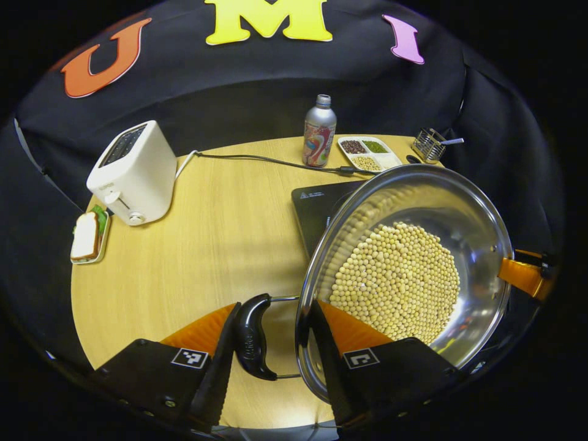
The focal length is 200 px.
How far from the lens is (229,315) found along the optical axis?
0.372 feet

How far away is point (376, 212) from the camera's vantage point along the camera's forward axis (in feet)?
0.613

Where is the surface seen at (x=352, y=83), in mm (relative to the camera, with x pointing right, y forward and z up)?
(167, 394, 424)

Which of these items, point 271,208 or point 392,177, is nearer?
point 392,177

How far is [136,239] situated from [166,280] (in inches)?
5.25

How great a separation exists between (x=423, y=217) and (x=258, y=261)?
0.244 metres

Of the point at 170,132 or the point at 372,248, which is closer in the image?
the point at 372,248

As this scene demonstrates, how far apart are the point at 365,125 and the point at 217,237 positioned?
58.0cm

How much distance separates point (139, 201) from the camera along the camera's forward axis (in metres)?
0.262

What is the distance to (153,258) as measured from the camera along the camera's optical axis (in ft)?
0.937

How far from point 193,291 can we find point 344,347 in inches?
10.34

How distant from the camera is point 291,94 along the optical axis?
0.407 metres

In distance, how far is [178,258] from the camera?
289 millimetres

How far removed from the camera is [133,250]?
0.949 feet

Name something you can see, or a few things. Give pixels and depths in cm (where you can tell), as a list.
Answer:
- steel pot (430, 202): 19.1 cm
- wooden table (210, 244): 30.6 cm
- white toaster (132, 171): 21.5 cm
- sandwich plate (86, 235)
- black induction cooktop (317, 205)
- bottle (318, 131): 31.4 cm

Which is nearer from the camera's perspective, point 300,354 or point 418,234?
point 300,354

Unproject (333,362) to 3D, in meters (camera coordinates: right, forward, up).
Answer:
(0.020, 0.069, -0.077)

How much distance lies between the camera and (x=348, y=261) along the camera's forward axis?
7.53 inches
